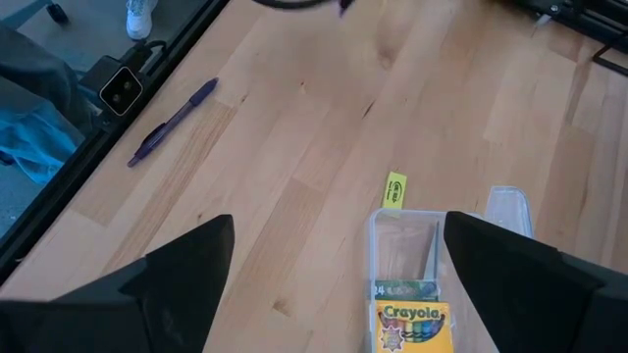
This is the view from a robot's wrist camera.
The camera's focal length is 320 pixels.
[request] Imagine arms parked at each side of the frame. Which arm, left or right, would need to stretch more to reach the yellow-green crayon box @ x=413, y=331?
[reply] Left
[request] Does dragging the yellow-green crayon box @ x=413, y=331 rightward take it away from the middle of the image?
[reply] Yes
